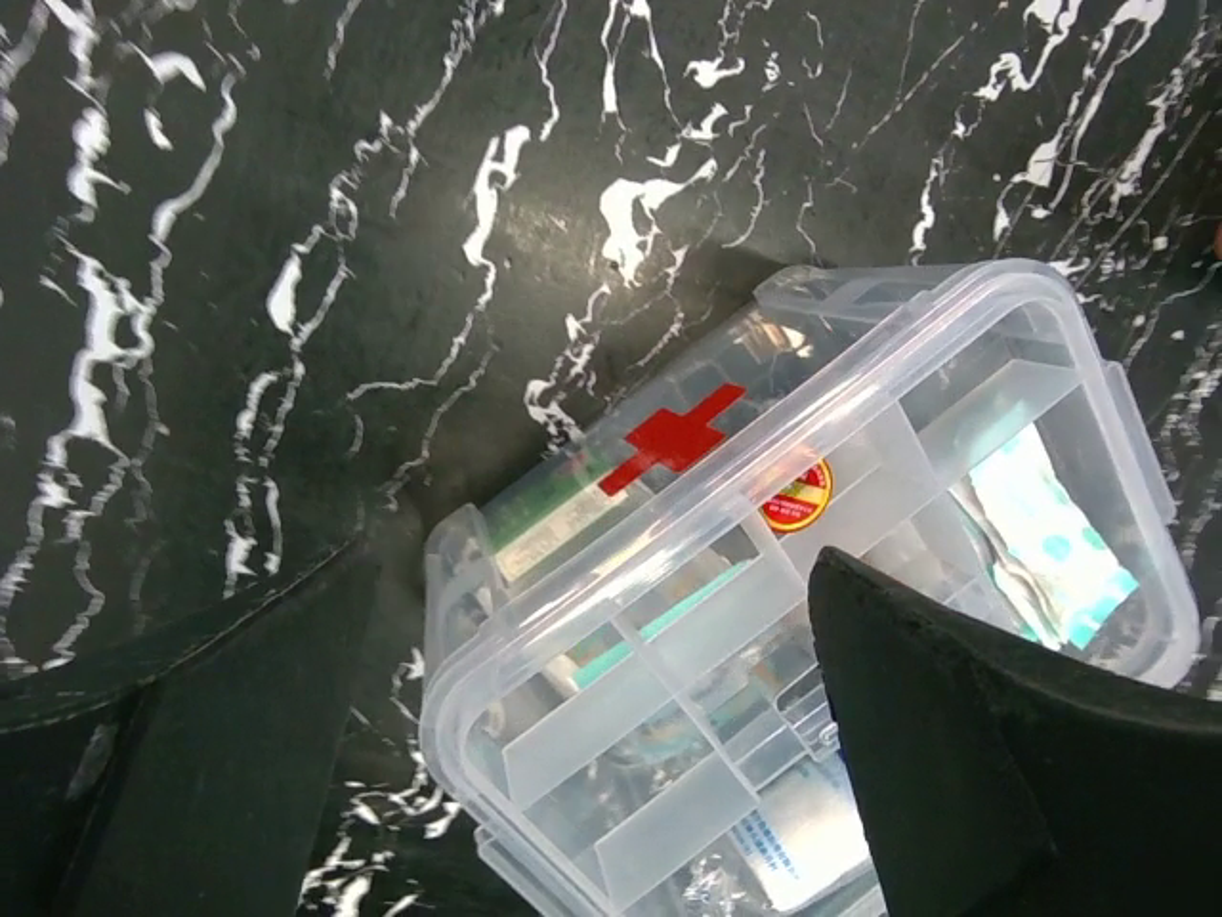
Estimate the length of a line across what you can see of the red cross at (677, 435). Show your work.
Actual size ≈ 6.0 cm
Endpoints: (603, 491), (741, 388)
Apparent size = √((741 − 603)² + (491 − 388)²) = 172 px
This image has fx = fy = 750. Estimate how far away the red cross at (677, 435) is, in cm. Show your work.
Distance = focal length × actual size / apparent size = 750 × 6.0 / 172 = 26.2 cm
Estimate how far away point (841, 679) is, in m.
0.13
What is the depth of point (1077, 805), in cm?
6.4
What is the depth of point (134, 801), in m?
0.07
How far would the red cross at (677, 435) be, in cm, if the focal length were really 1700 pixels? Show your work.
Distance = focal length × actual size / apparent size = 1700 × 6.0 / 172 = 59.3 cm
